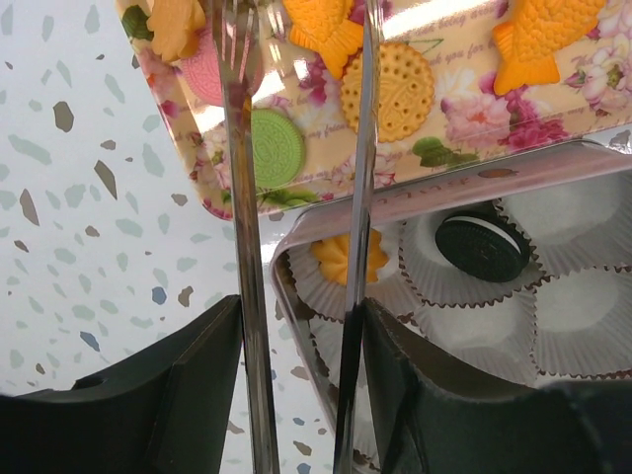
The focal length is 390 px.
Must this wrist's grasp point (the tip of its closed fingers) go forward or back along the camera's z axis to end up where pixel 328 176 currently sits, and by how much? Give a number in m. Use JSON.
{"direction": "forward", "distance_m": 0.077}

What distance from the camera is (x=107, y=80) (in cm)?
22.9

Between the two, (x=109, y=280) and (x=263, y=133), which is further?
(x=109, y=280)

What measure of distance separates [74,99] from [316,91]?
0.155 m

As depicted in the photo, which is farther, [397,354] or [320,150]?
[320,150]

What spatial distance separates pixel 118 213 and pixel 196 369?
215mm

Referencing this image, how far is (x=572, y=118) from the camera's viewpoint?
0.188 metres

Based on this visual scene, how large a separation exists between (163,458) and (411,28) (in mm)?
199

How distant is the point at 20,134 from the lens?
0.254 meters

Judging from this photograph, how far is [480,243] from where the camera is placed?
191 millimetres

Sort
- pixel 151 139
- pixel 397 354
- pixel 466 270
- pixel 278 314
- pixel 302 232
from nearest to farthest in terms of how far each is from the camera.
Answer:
pixel 397 354, pixel 302 232, pixel 466 270, pixel 151 139, pixel 278 314

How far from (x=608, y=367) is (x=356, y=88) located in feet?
0.669

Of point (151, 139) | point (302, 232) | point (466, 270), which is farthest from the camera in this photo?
point (151, 139)

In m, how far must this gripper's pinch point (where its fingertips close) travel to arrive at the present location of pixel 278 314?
0.131

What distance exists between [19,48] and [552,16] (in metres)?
0.290

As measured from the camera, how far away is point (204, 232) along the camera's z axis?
25.9 cm

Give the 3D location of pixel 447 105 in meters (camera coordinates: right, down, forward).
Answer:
(0.065, -0.070, 0.198)

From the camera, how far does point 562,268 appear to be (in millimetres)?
194

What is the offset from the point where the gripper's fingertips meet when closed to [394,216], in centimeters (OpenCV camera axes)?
(4.1, -3.5, 2.5)

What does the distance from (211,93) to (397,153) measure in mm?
108

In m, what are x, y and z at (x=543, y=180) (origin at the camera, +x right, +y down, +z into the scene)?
(0.092, -0.025, 0.159)

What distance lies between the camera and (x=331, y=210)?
0.213 metres

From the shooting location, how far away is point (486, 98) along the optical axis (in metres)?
0.194

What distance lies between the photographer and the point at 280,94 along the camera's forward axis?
0.211m

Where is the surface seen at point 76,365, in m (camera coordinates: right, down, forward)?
(-0.216, 0.110, 0.334)

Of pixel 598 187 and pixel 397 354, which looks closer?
pixel 397 354

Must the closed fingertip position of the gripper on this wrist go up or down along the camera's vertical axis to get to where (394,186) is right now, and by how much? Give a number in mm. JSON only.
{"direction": "up", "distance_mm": 55}
